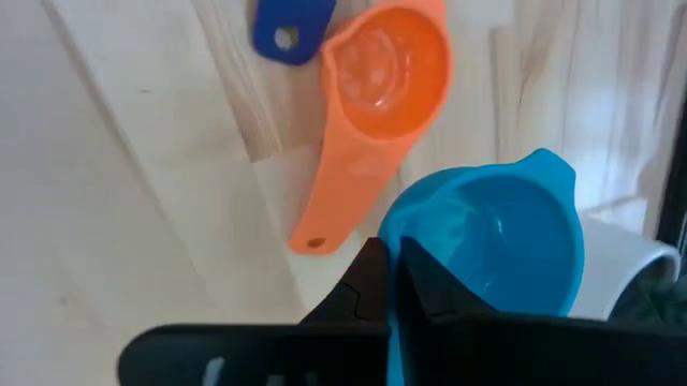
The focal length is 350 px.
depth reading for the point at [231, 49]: 15.3 centimetres.
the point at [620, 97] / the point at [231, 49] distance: 33.1 centimetres.
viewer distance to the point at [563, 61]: 25.5 centimetres.
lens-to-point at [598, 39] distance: 26.5 centimetres.
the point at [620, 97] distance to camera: 30.4 centimetres.
